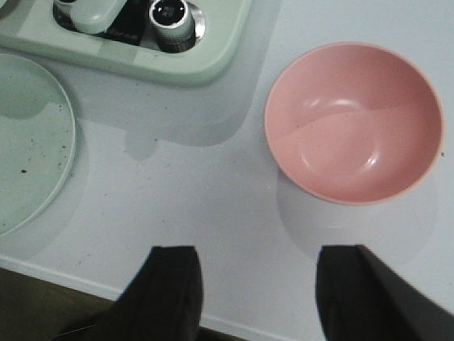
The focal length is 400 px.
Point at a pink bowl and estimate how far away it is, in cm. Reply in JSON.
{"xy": [354, 121], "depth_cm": 35.3}
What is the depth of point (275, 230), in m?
0.34
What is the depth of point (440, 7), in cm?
39.6
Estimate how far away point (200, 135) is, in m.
0.37
